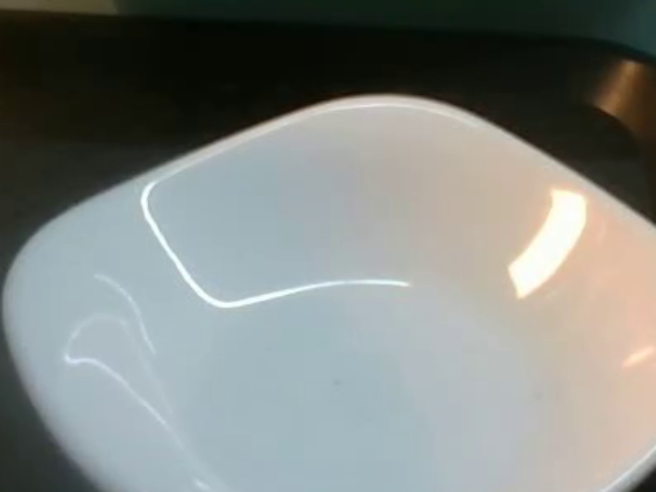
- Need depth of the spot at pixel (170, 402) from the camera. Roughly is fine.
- It's 30 cm away.
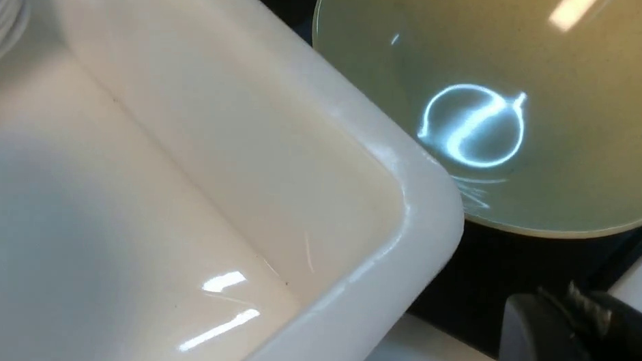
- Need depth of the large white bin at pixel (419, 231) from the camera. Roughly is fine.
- It's 20 cm away.
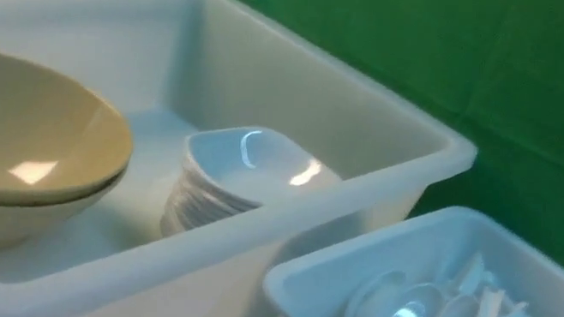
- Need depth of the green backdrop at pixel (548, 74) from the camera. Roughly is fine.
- It's 70 cm away.
